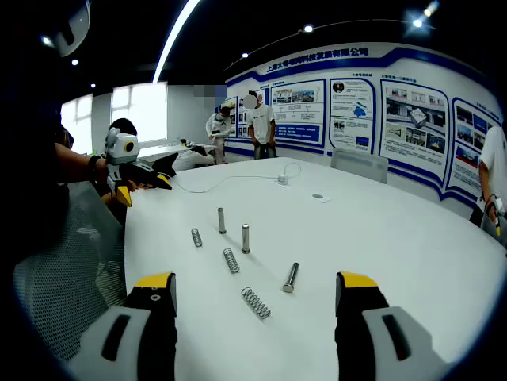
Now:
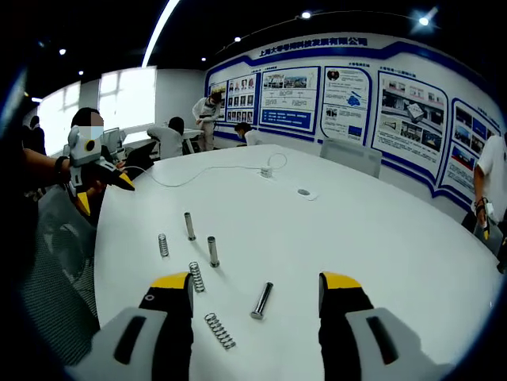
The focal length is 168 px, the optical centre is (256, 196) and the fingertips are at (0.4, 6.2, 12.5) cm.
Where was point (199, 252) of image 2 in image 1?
[230, 242]
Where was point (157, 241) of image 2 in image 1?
[190, 235]
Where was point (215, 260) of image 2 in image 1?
[247, 248]
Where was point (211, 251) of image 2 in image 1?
[245, 238]
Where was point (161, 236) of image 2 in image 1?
[193, 231]
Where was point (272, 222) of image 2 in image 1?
[293, 219]
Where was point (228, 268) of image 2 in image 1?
[258, 254]
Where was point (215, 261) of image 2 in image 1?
[247, 248]
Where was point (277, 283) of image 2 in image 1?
[301, 265]
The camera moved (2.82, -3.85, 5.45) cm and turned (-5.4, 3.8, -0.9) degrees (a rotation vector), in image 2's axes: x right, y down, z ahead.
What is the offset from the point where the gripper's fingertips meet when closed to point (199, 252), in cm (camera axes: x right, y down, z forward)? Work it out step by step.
Match in image 1: (230, 242)
Lens distortion: too large to triangulate
Depth by eye: about 27.6 cm
Right of the camera: about -10.3 cm
Down from the camera: about 10.0 cm
Offset = (right, down, depth) - fingertips = (-10.3, 10.0, 27.6) - (0.4, 6.2, 12.5) = (-10.7, 3.8, 15.1) cm
Is that point where the fingertips would close? no
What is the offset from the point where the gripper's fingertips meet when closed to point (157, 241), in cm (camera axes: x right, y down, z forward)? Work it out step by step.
Match in image 1: (190, 235)
Lens distortion: too large to triangulate
Depth by eye: about 28.2 cm
Right of the camera: about -19.7 cm
Down from the camera: about 9.1 cm
Offset = (right, down, depth) - fingertips = (-19.7, 9.1, 28.2) - (0.4, 6.2, 12.5) = (-20.1, 2.9, 15.7) cm
Is that point where the fingertips would close? no
